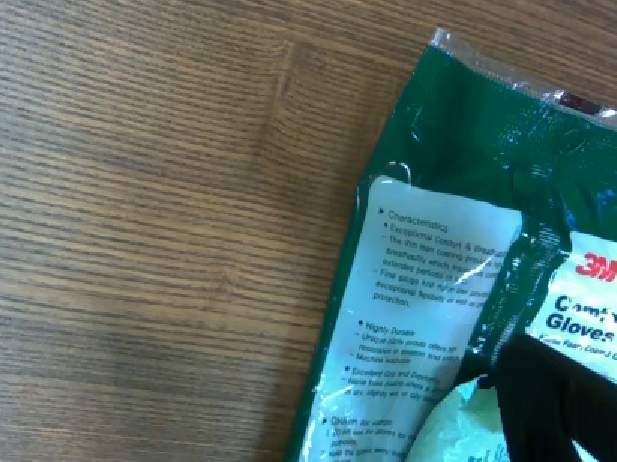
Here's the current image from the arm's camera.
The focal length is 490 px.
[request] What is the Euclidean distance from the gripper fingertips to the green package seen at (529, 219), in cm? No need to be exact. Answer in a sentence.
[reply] It measures 11 cm.
